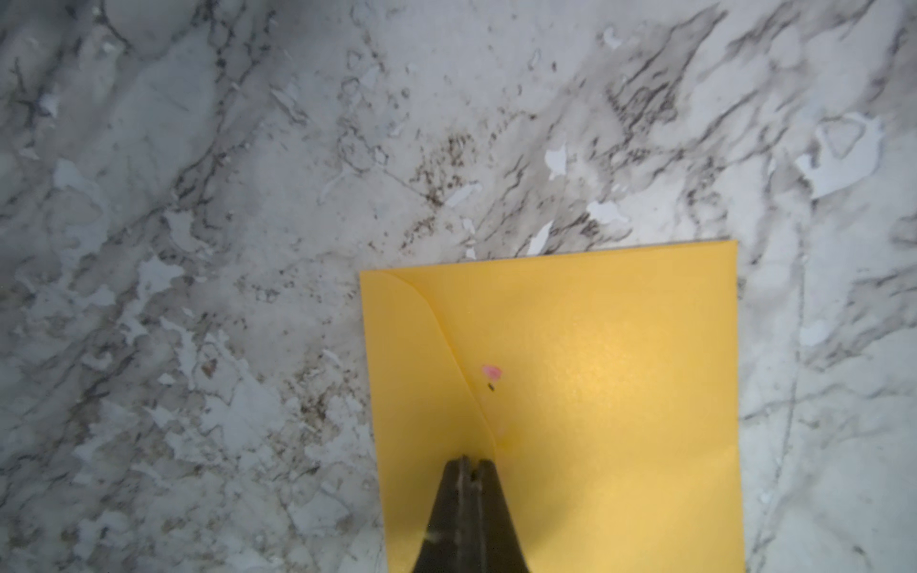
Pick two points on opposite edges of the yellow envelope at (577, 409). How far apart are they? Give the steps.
Actual size ~ 10.1 cm
Edge pixels: (373, 415), (738, 406)
Apparent size = sqrt((738 - 373)**2 + (415 - 406)**2) = 365 px
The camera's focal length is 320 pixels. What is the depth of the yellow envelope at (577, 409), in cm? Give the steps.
Depth = focal length * actual size / apparent size = 320 * 10.1 / 365 = 8.9 cm
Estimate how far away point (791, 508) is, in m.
0.09
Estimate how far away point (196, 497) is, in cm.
9.4
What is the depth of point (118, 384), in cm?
9.2
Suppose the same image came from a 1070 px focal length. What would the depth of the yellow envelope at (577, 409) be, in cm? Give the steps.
Depth = focal length * actual size / apparent size = 1070 * 10.1 / 365 = 29.6 cm
